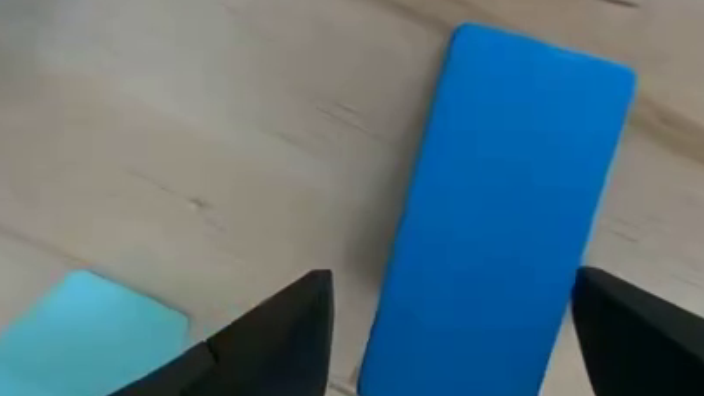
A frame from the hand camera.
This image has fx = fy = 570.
Operator: Compute the norm of the vector from the surface at (266, 202) to the surface at (390, 151). A rough figure will do.
Robot: 28 mm
Operator: Find the depth of the surface at (40, 367). A rough figure will do.
Robot: 118 mm
Operator: The surface at (461, 349) nearer to the lens than the surface at (266, 202)?
Robot: yes
Operator: Which is further off, the surface at (390, 151) or the surface at (678, 382)?
Robot: the surface at (390, 151)
Operator: Estimate the camera's range to the surface at (254, 28). A rough figure will do.
Robot: 96 mm
Operator: How far from the camera would you say the surface at (115, 77) is? A rough figure will do.
Robot: 108 mm
